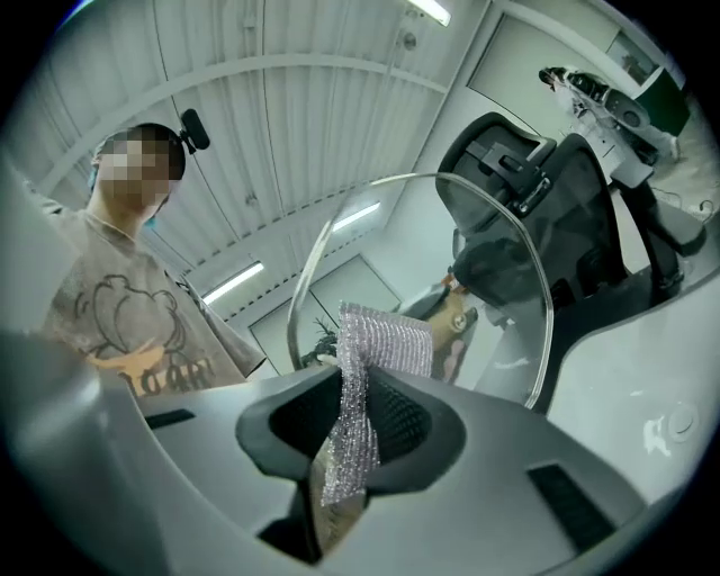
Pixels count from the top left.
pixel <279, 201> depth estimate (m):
2.02
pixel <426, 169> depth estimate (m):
2.94
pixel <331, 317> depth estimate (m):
4.05
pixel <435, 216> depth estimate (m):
3.37
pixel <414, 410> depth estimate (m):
0.06
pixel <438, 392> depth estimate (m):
0.06
